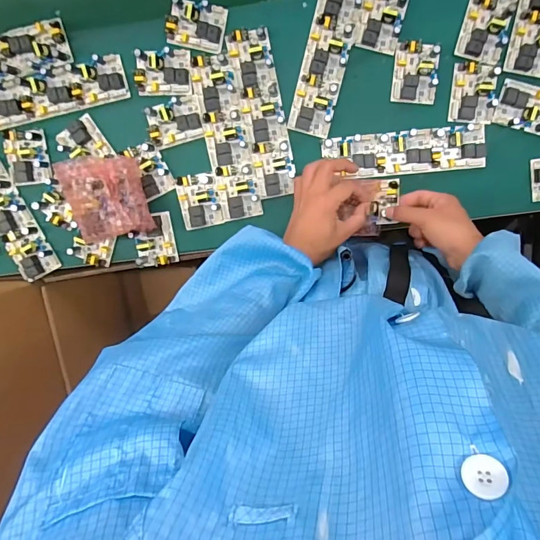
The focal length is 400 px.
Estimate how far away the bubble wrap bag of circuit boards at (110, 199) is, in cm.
57.8
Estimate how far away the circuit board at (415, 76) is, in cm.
57.5
